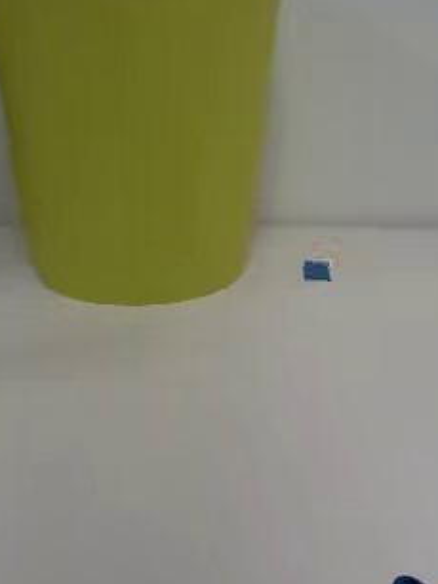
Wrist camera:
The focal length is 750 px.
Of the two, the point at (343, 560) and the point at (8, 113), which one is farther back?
point at (8, 113)
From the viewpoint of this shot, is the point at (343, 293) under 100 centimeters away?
Yes
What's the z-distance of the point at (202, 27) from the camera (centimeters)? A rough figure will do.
44
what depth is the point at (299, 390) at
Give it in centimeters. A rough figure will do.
40
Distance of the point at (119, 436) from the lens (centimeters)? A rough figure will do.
36
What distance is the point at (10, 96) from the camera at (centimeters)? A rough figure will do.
48
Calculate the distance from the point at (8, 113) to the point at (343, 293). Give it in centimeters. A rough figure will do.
25
